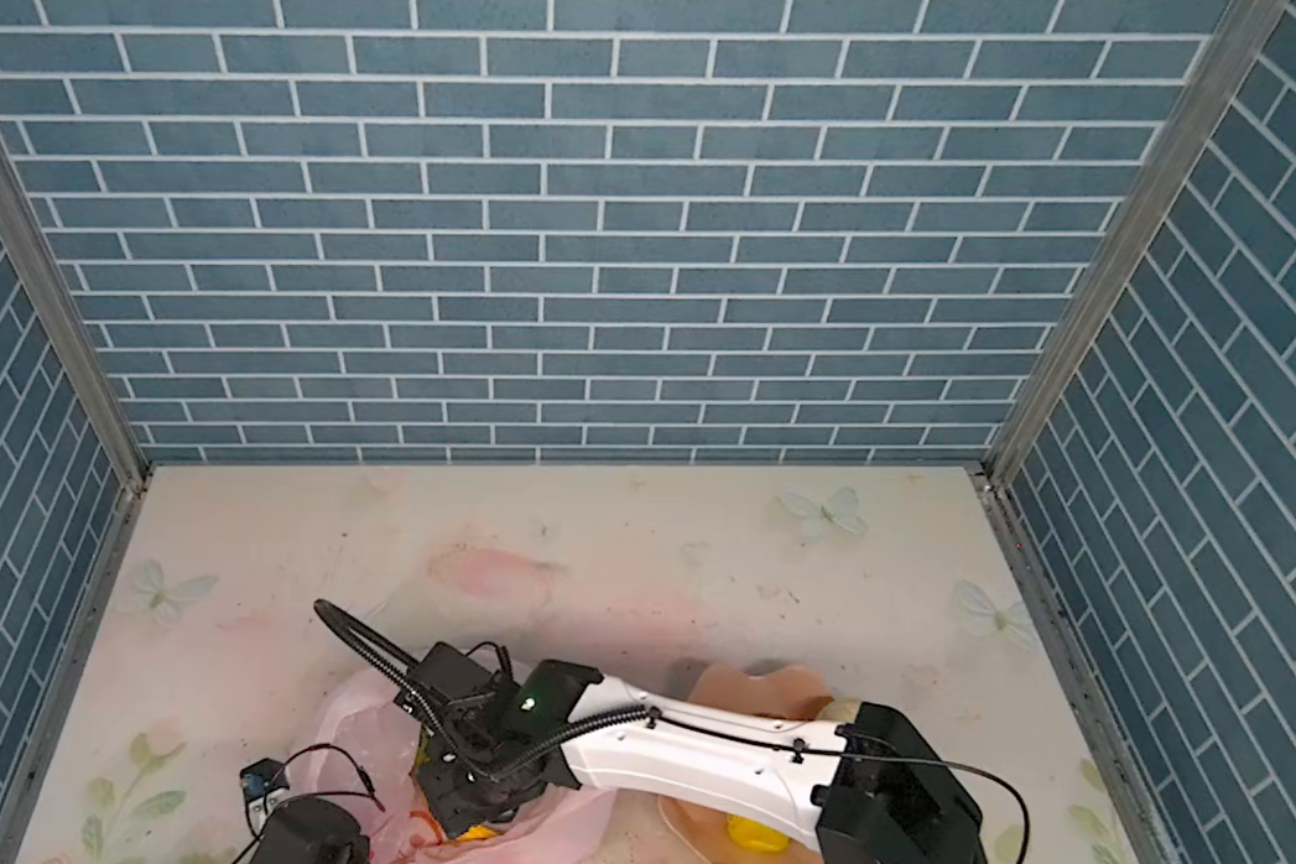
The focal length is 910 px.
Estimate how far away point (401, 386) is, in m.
1.18
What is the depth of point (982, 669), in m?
1.05
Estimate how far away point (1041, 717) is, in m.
1.01
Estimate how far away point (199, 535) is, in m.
1.16
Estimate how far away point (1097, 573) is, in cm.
107.8
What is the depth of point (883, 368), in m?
1.15
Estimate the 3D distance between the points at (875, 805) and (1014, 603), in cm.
66.1
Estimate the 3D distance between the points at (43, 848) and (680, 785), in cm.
68.2
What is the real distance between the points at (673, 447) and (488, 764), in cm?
71.7
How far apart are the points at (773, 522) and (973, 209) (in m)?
0.42
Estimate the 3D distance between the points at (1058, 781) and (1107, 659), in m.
0.20
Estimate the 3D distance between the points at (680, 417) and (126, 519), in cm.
76.0
